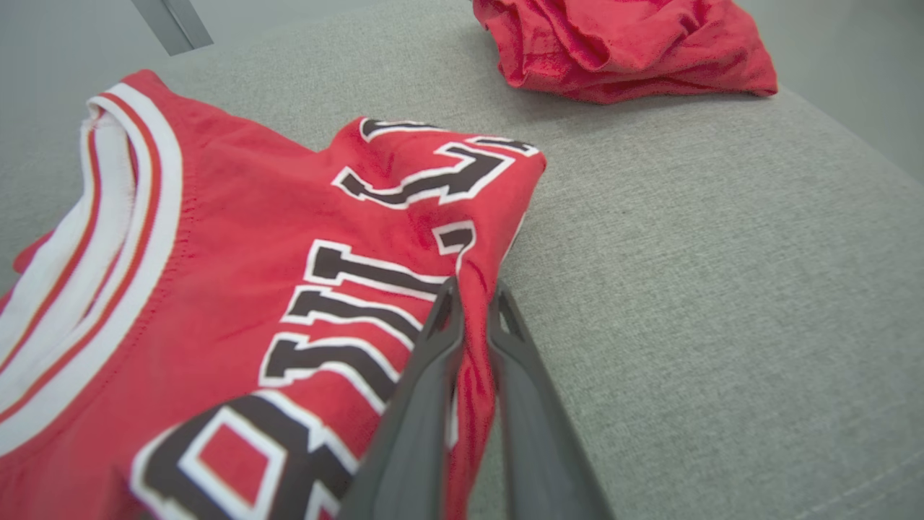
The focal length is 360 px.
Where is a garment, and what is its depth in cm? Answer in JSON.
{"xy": [601, 51], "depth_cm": 15.1}
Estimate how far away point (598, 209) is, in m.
0.141
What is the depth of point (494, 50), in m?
0.227
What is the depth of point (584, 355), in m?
0.111
